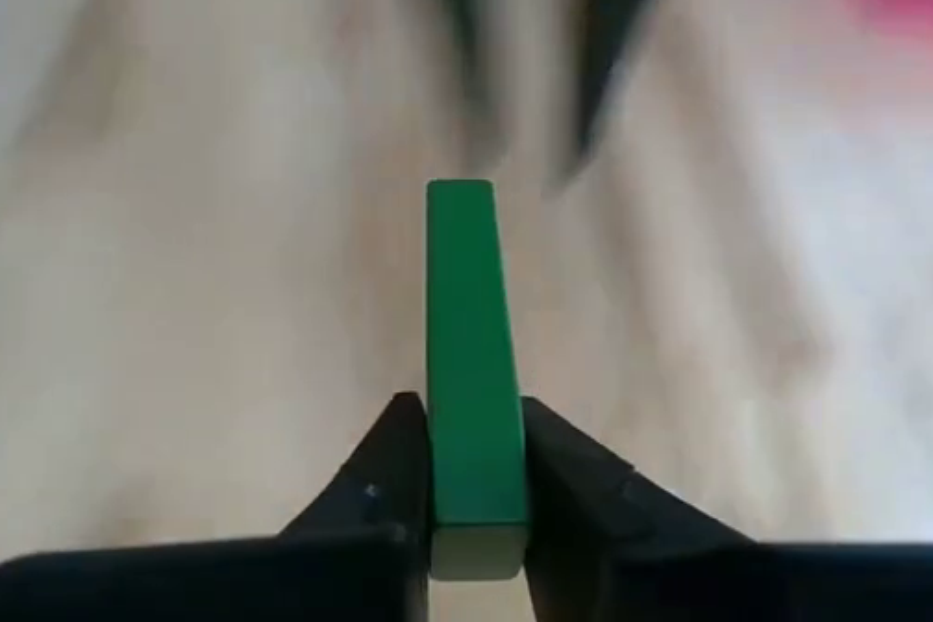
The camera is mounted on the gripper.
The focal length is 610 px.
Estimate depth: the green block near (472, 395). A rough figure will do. 0.09 m
